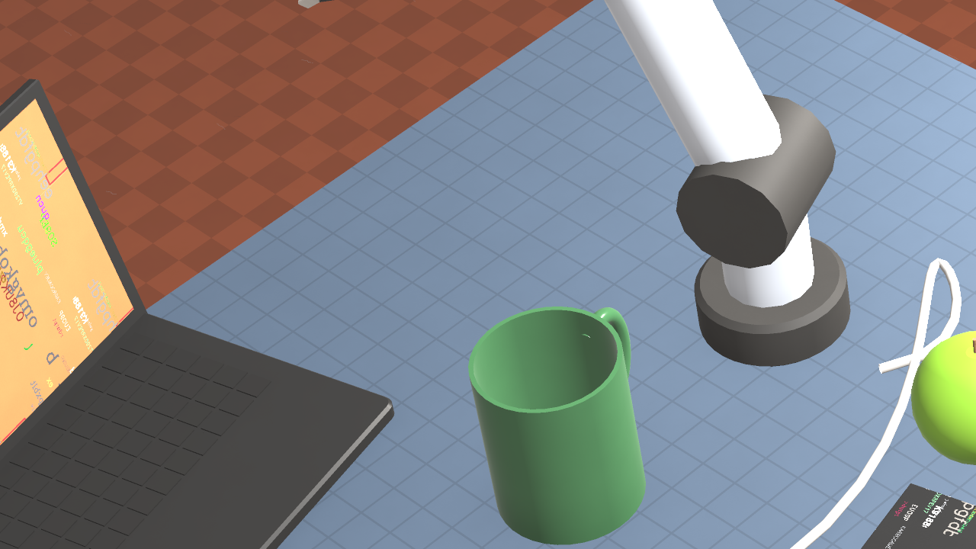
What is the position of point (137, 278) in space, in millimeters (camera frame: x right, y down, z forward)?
(-355, 4, 3604)

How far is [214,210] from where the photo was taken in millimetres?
3669

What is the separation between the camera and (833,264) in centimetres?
220.6

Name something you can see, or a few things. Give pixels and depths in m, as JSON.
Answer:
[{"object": "mug", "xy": [567, 447], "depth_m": 2.056}]

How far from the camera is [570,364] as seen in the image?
213.0cm

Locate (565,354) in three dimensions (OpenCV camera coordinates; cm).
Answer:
(4.6, 4.8, 212.5)

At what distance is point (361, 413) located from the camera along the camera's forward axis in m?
2.204

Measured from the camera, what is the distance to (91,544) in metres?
2.154

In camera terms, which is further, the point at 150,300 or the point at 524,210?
the point at 150,300

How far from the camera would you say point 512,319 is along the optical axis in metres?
2.102

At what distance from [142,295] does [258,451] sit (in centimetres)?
140.8

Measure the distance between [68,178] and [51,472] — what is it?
7.33 inches

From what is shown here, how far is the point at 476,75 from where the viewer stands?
148.46 inches

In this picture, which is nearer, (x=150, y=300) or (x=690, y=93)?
(x=690, y=93)

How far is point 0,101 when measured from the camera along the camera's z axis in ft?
12.686

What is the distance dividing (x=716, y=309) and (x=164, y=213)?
156.2cm

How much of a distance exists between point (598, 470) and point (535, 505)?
0.149ft

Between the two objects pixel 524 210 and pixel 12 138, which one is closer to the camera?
pixel 12 138
